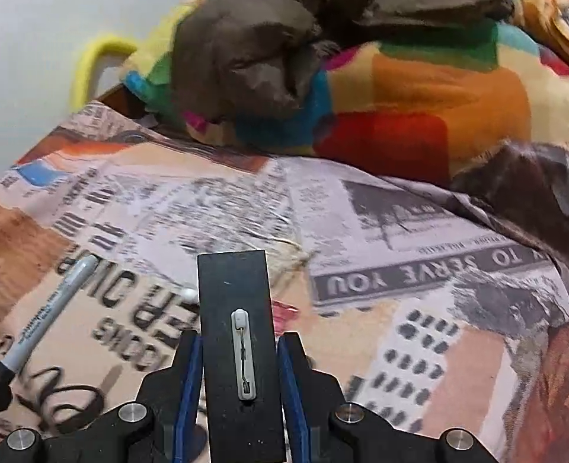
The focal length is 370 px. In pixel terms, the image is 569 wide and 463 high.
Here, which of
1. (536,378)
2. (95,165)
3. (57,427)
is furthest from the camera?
(95,165)

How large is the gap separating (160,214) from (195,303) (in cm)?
12.9

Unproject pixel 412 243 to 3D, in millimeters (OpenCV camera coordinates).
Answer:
(105, 9, 286)

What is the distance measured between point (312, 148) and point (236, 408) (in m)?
0.392

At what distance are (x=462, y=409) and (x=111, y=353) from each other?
0.259 m

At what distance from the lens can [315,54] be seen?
0.412 m

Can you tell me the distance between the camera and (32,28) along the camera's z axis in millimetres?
888

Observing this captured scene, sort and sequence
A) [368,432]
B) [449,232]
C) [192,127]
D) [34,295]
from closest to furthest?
[368,432], [449,232], [34,295], [192,127]

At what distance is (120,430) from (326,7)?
508 mm

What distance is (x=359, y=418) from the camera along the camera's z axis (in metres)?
0.075

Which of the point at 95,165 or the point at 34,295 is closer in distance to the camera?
the point at 34,295

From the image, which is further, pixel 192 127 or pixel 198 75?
pixel 192 127

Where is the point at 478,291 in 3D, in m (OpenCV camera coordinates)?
(0.147, 0.042, 0.245)

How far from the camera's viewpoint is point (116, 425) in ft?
0.215

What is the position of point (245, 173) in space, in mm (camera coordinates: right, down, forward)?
(-41, -62, 385)

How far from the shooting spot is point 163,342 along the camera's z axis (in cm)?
25.6

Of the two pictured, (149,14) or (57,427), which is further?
(149,14)

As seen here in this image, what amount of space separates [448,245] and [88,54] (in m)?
1.329

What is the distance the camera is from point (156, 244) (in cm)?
33.2

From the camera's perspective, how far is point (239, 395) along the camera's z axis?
0.341 ft

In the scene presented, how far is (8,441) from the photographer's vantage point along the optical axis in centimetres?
5.2

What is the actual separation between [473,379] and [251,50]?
35.2cm

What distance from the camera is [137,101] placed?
766mm
